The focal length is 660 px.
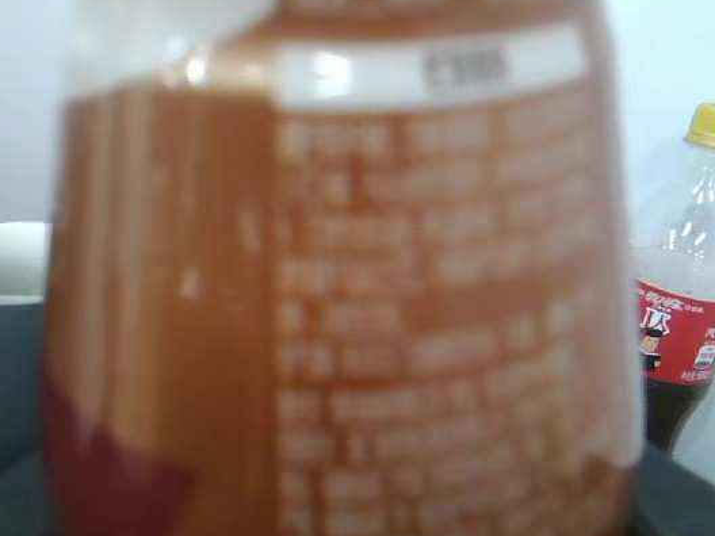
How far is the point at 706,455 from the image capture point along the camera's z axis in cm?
38.2

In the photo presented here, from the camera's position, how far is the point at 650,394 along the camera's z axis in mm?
324

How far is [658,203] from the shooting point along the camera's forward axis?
339mm

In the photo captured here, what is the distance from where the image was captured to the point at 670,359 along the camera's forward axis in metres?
0.316

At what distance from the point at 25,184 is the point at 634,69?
0.445 metres

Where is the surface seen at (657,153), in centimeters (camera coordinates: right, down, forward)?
(15.8, -6.0, 35.4)

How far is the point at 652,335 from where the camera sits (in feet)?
1.041

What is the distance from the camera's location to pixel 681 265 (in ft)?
1.050

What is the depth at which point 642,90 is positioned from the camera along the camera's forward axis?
1.156ft

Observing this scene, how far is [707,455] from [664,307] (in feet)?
0.400

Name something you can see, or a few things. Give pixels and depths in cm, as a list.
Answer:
- cola bottle (691, 328): 31.5 cm

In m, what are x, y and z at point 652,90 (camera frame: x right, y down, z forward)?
(0.154, -0.093, 0.351)

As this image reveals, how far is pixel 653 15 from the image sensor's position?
34.0 cm
